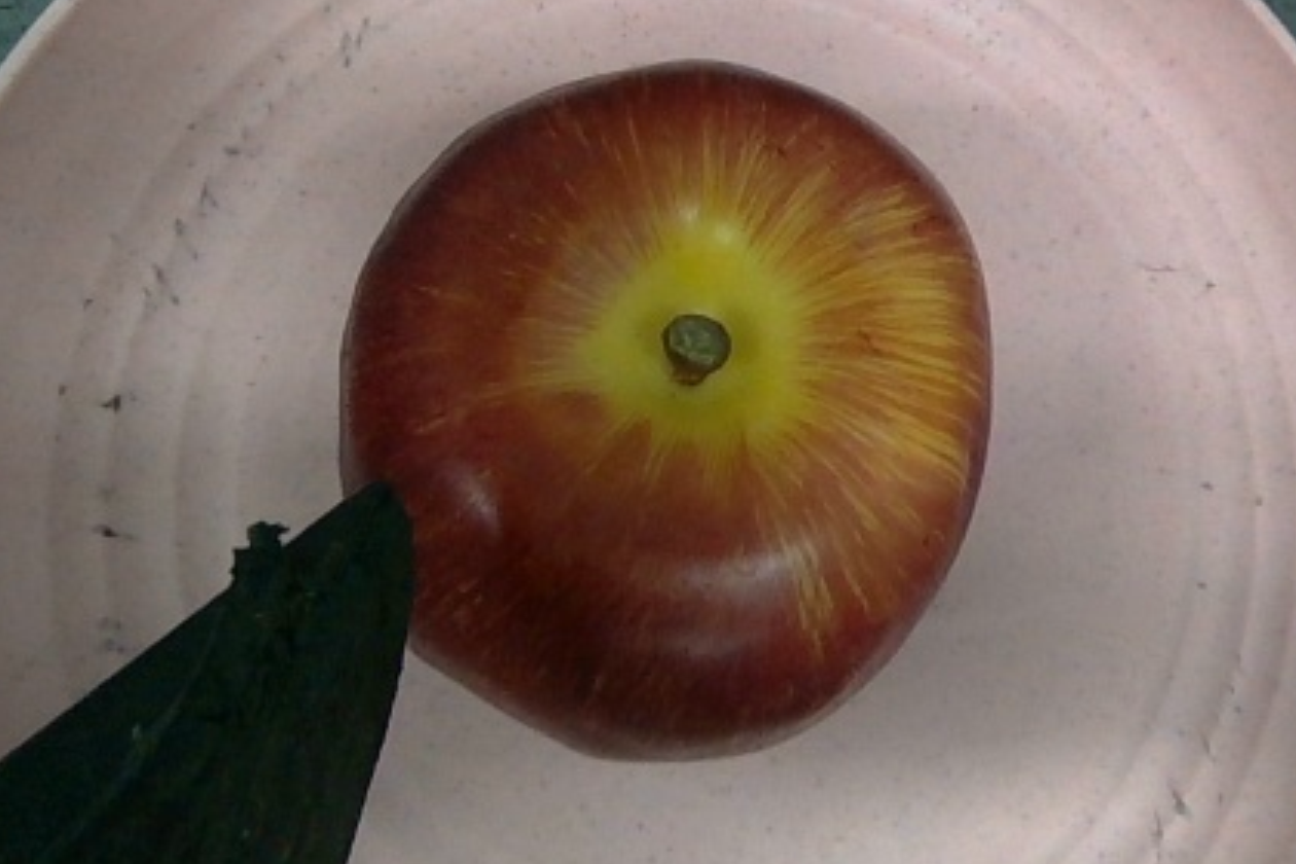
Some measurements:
At what distance from the camera does the plate appear?
=> 7.6 inches
What's the apple's width?
=> 2.6 inches
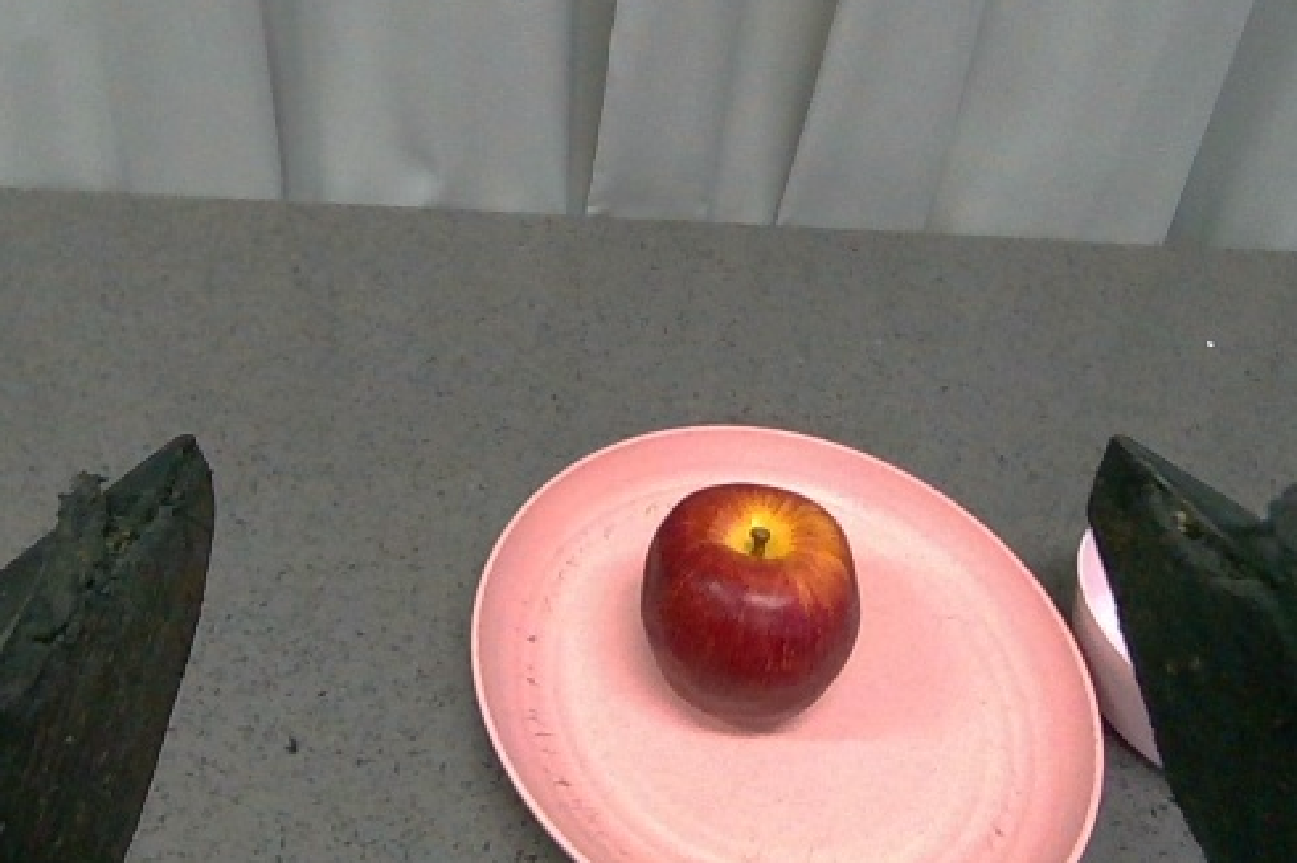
At what distance from the camera does the plate @ (943, 771) appear?
=> 14.8 inches
